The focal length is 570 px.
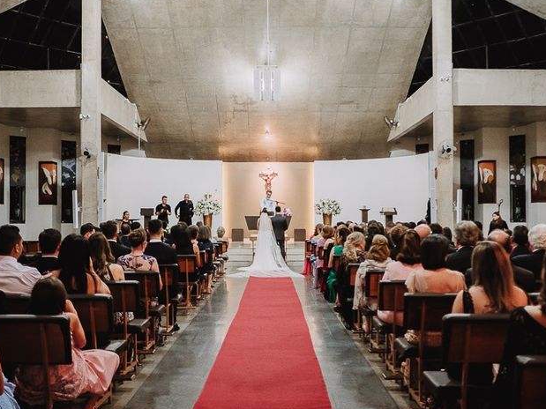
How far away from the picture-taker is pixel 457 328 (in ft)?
9.47

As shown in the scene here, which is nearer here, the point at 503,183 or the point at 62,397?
the point at 62,397

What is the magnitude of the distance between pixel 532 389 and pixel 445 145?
11674 mm

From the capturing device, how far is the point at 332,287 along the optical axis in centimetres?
875

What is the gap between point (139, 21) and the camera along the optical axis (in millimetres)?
15356

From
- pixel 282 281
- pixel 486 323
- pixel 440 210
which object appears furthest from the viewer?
pixel 440 210

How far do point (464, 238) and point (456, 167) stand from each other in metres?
13.6

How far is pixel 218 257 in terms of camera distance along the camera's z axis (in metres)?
12.3

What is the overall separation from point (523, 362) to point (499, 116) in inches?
578

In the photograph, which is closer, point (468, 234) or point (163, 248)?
point (468, 234)

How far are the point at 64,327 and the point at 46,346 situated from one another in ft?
0.56

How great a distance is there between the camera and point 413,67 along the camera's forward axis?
16609 mm

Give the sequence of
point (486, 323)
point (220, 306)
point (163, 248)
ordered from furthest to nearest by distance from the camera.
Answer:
1. point (220, 306)
2. point (163, 248)
3. point (486, 323)

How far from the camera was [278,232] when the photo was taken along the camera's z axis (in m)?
13.8

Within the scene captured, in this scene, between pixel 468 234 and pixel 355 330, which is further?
pixel 355 330

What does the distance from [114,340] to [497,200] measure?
15.2 meters

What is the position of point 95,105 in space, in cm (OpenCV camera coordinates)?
(-421, -236, 1353)

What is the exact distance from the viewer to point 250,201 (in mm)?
21250

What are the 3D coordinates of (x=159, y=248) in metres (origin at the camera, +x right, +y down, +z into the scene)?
(-1.29, 0.49, 6.43)

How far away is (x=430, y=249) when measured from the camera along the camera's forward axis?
3.87m

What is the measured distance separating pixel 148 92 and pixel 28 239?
5.72 m

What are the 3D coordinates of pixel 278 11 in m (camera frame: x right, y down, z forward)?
(0.14, -5.12, 15.06)

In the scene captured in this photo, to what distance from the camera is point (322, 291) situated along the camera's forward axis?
377 inches
